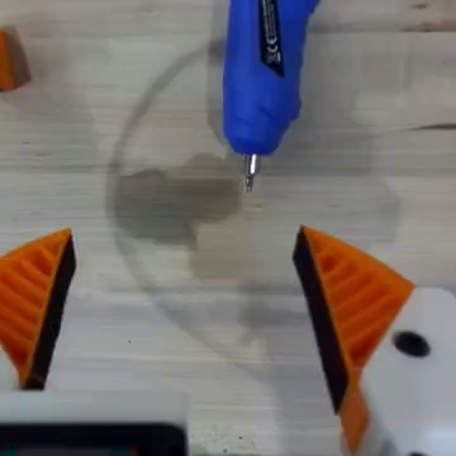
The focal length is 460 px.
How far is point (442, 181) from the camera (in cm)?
31.4
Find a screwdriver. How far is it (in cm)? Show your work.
Pixel: (265, 70)
Edges: (223, 88), (299, 95)
Size in the image = sqrt((299 - 223)^2 + (95 - 88)^2) = 76 px
Actual size: about 4.5 cm
Distance from the camera = focal length * actual size / size in the image = 460 * 4.5 / 76 = 27.2 cm
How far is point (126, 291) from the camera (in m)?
0.350
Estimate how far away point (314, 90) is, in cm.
30.5
